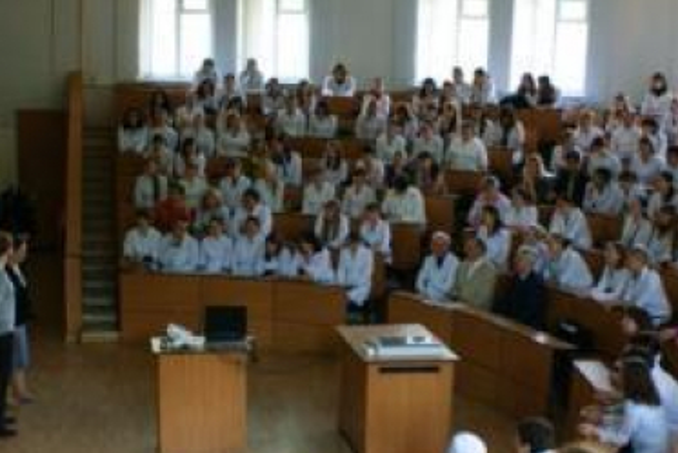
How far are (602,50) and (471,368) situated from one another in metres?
8.40

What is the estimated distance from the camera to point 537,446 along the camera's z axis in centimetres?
585

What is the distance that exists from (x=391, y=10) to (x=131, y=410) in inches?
389

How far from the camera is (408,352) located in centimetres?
910

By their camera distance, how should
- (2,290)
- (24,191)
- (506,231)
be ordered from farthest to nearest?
(24,191) > (506,231) > (2,290)

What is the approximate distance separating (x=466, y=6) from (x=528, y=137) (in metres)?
3.32

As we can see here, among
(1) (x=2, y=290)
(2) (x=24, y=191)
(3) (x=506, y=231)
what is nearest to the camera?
(1) (x=2, y=290)

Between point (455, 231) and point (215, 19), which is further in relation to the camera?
point (215, 19)

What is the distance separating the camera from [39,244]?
18579mm

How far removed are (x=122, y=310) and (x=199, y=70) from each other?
6.61 meters

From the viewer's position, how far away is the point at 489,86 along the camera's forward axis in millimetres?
18020

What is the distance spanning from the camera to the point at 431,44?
18918 millimetres

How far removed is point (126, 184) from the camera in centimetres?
1521

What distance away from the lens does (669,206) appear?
1199 cm

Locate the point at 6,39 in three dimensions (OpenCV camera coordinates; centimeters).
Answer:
(-481, -270, 1862)

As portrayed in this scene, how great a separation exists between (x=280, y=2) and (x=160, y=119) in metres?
3.82

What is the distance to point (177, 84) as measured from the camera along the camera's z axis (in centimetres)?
1887

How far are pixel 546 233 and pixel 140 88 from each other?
8504mm

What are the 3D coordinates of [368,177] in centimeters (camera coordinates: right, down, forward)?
(33, -55, 1407)

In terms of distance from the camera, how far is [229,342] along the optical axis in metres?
9.32

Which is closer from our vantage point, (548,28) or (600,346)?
(600,346)

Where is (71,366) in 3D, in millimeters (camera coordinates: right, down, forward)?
(-2552, 1347, 12048)
